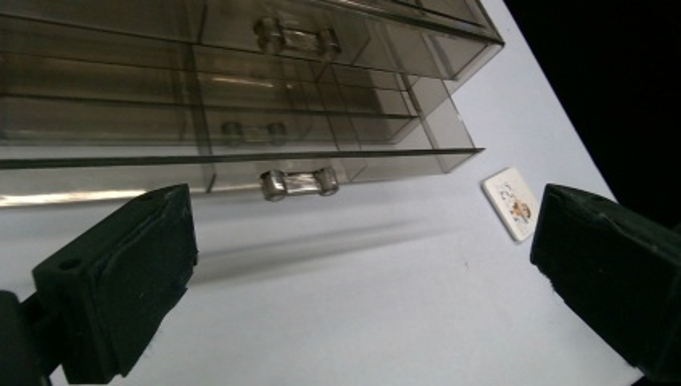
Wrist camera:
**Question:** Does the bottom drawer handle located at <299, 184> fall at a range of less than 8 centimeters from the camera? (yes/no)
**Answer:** No.

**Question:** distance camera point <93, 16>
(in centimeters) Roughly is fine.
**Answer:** I'd say 11 centimeters.

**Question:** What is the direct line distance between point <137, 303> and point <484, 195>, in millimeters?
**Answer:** Best guess: 281 millimeters.

